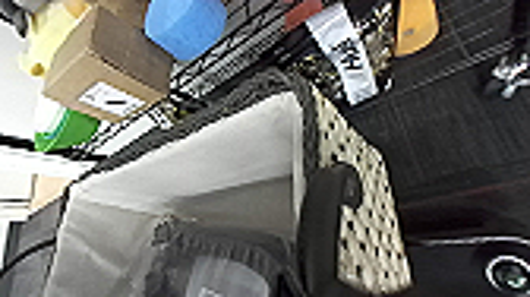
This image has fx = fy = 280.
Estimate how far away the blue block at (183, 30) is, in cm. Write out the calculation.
True size ~ 11.2 cm
Edge pixels: (146, 30), (222, 30)
Size in the image = 222 - 146 = 76 px
Distance = focal length * true size / size in the image = 280 * 11.2 / 76 = 41.3 cm
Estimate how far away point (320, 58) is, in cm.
51.7
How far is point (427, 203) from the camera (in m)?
0.63
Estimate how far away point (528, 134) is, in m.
0.55
